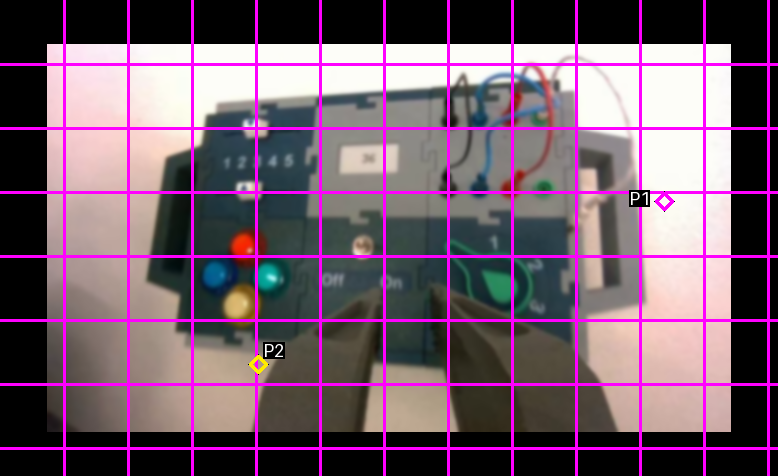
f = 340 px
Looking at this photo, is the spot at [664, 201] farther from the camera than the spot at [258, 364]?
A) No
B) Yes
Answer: A
